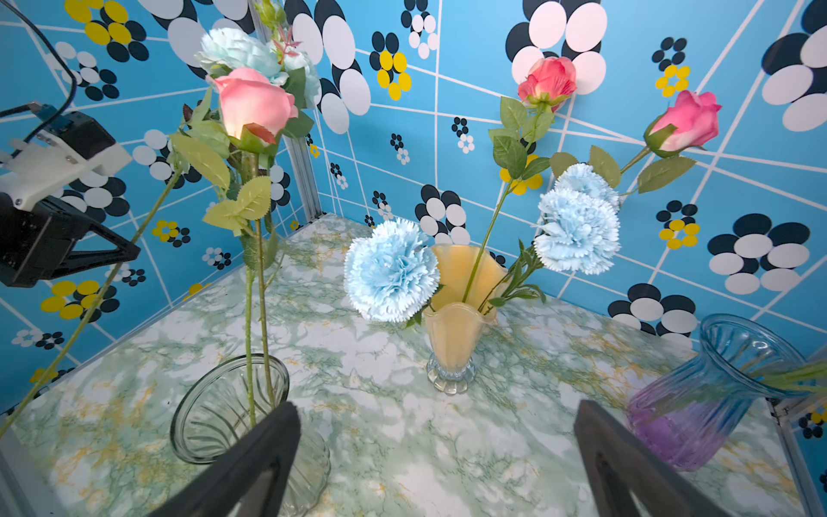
Relative to the TCP, is the yellow vase located at x=455, y=322 off to the right? Reply YES or NO. -> YES
How far are the tips of the gripper jaws from the thick green stem located at x=475, y=272, in cm? -> 36.2 cm
how far is the yellow vase located at x=455, y=322 in front of gripper along the direction its pointing
(Unit: cm) -> 23.6 cm
